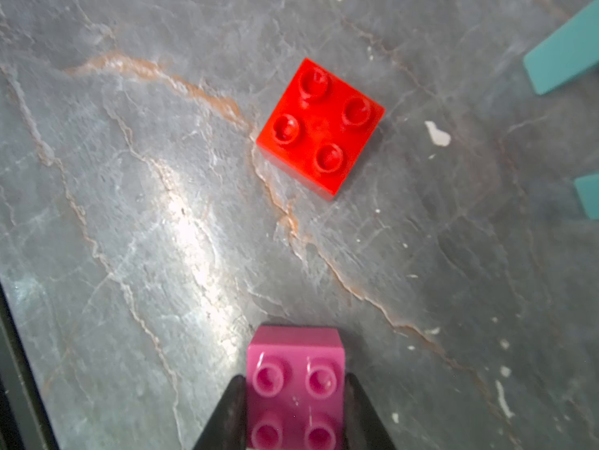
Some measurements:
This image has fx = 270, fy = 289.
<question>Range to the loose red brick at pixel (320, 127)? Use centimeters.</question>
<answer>approximately 8.9 cm</answer>
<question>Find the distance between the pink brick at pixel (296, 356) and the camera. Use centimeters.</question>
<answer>approximately 8.7 cm</answer>
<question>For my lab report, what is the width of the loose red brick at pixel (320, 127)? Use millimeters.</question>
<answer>approximately 31 mm</answer>
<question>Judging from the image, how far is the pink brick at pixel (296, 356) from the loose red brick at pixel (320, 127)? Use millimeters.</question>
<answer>approximately 70 mm</answer>
